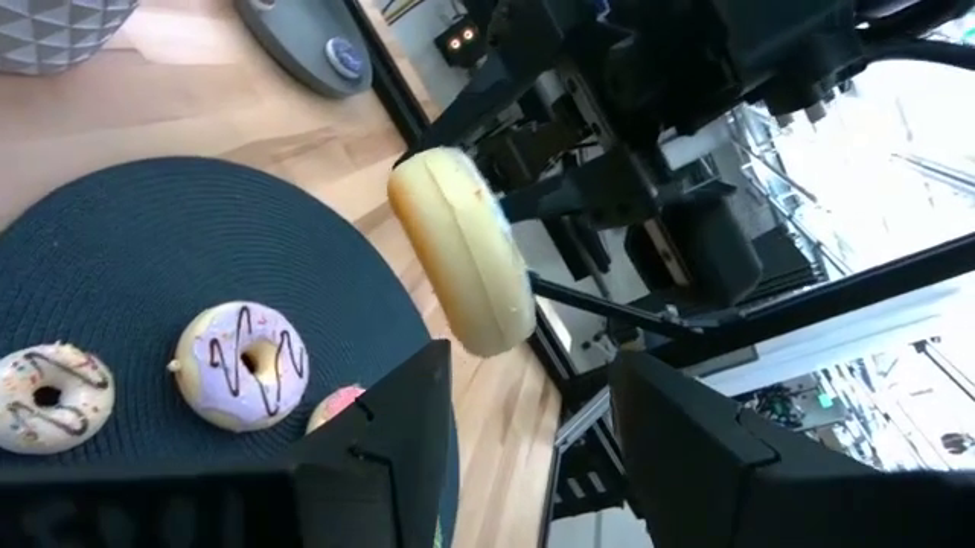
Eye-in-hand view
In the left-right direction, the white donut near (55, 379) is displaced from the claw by 21 centimetres left.
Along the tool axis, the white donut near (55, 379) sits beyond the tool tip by 10 centimetres.
